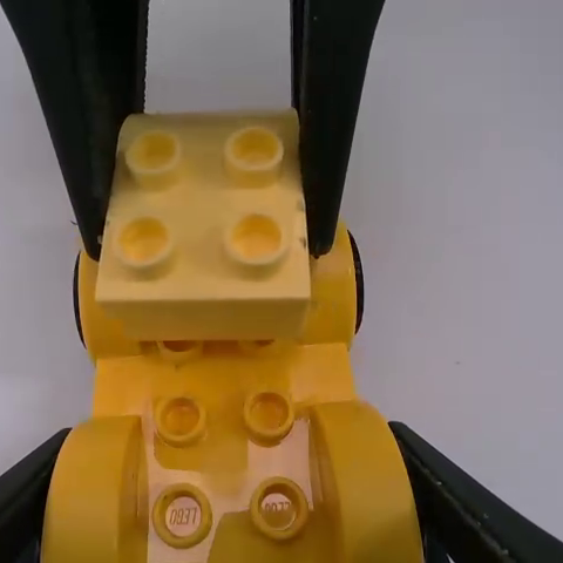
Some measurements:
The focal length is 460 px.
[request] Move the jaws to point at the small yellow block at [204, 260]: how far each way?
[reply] 0.2 inches left and 1.7 inches up
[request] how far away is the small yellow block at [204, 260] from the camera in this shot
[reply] around 2.9 inches
